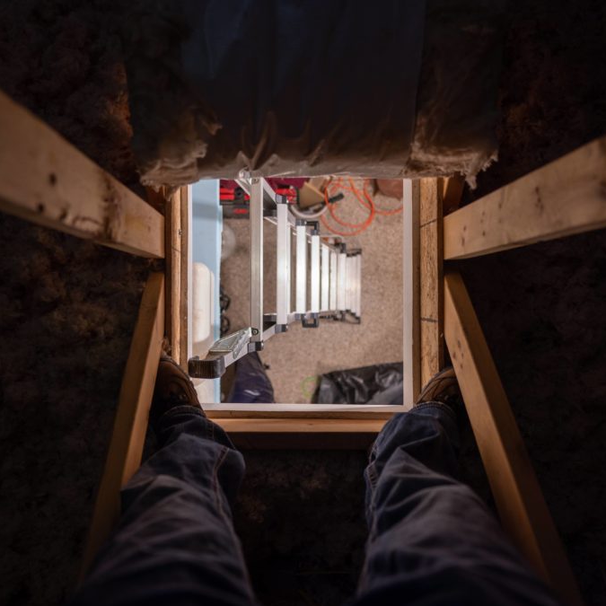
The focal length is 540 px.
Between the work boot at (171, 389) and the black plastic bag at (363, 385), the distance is 1.71 meters.
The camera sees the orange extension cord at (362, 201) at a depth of 3.33 meters.
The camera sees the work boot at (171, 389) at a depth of 1.20 meters.
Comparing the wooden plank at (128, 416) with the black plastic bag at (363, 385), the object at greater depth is the black plastic bag.
